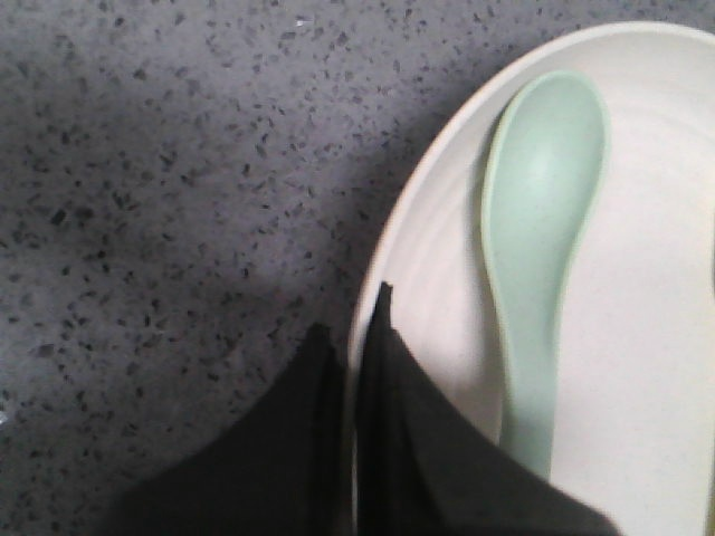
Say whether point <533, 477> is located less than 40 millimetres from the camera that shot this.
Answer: no
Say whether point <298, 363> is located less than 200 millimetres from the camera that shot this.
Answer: yes
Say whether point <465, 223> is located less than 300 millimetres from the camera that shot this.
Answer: yes
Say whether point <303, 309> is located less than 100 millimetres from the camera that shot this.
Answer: no
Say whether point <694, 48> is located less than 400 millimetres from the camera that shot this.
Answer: yes
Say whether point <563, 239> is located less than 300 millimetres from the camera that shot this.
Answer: yes
